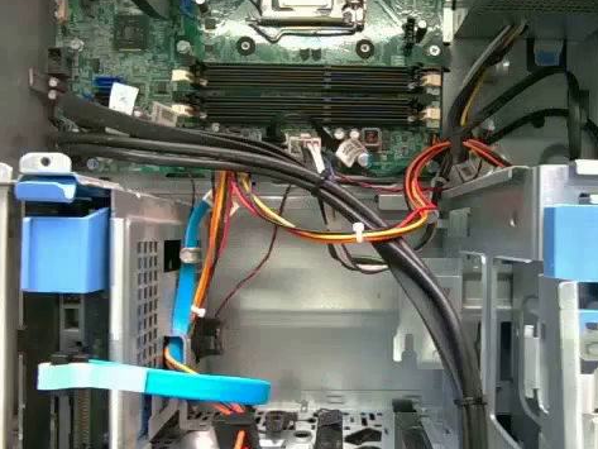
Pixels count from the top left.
(1) Depth check: is the surface at 443,385 in front of the disk near 70,421 from the camera's point of view? True or false?
Solution: false
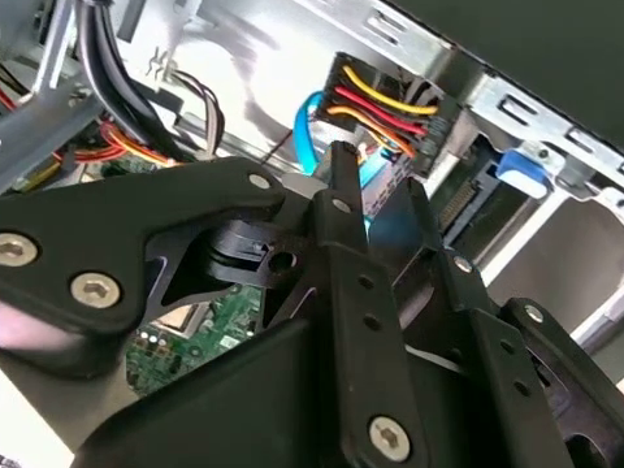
(2) Depth check: is the surface at 336,224 in front of the black power connector near 419,128 from the camera's point of view? True or false?
Solution: true
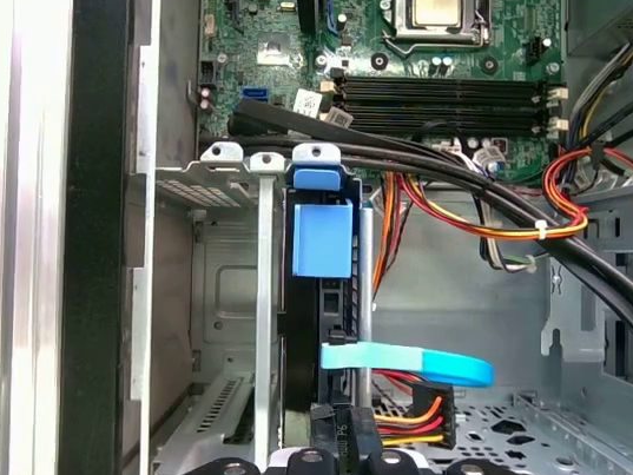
(3) Depth check: is the disk near 317,305 in front of the drive cage near 222,305 from the camera's point of view? True or false?
Solution: true
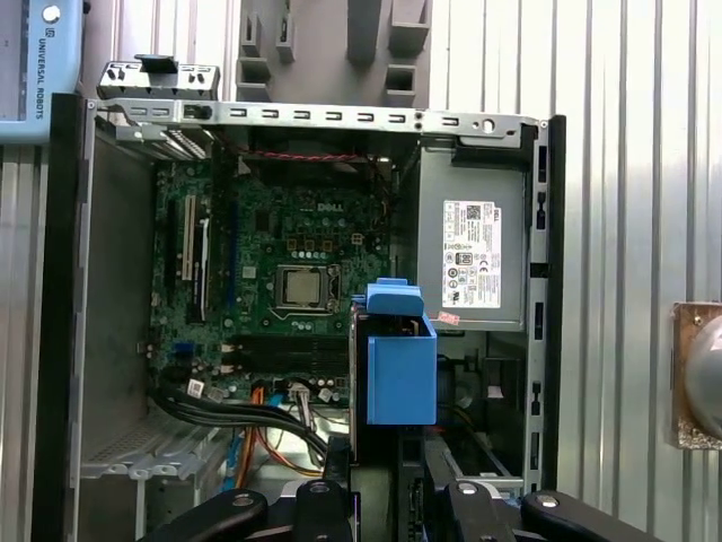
(4) Depth check: is the surface at 404,465 in front of the grey power-supply box near 473,260 from the camera's point of view? True or false?
Solution: true
